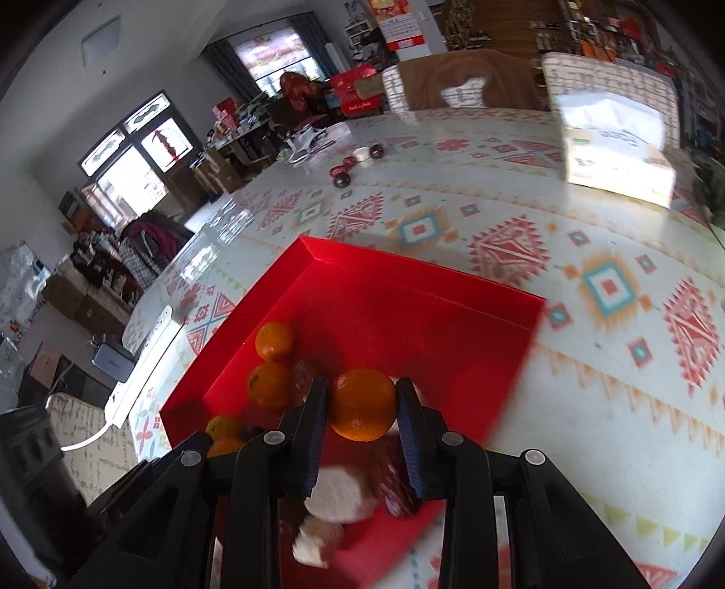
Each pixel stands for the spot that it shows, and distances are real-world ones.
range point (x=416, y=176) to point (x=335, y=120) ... 328.0 cm
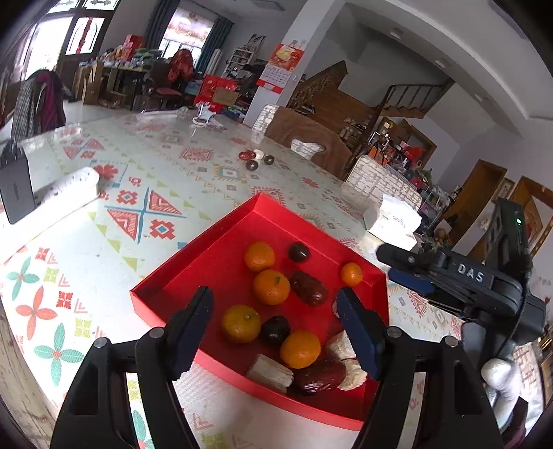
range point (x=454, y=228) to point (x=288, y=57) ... 368.1 cm
